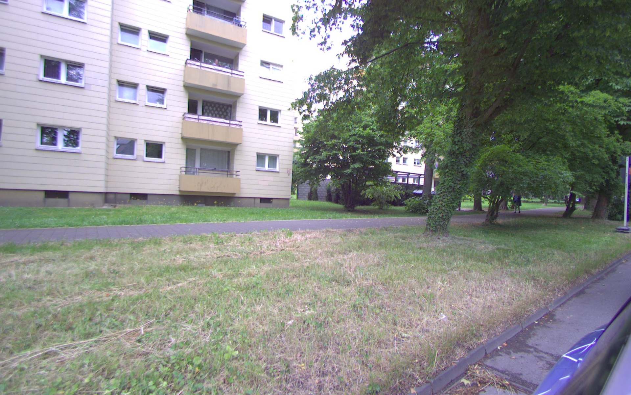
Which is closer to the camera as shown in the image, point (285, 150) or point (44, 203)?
point (44, 203)

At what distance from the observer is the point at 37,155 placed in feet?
42.7

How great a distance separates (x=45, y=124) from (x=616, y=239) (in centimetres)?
2107

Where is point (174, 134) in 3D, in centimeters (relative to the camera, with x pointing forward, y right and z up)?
(1684, -708, 293)

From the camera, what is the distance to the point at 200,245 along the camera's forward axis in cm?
637

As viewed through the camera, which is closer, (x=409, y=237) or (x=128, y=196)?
(x=409, y=237)

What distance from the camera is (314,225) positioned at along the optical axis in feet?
34.6

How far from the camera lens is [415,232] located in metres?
9.72

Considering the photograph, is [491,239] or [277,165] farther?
[277,165]

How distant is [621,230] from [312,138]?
13.9 meters

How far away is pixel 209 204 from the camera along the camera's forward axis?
1776cm

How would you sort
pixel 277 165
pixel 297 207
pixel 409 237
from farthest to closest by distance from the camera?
pixel 277 165 > pixel 297 207 > pixel 409 237

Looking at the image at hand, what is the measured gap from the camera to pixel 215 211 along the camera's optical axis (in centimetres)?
1438

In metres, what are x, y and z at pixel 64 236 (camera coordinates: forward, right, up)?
(6.65, -5.03, -0.83)

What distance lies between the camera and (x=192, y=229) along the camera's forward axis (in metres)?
8.76

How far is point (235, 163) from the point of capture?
18395mm

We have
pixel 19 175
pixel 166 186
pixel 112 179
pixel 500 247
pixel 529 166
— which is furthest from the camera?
pixel 166 186

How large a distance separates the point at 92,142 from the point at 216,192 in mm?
6084

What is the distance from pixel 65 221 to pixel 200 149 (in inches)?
402

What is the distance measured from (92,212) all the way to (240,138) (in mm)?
7927

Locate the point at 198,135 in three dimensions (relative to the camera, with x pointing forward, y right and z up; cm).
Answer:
(1668, -579, 287)

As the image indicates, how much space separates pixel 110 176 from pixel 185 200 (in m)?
3.55

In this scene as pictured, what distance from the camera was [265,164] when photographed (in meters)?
19.4
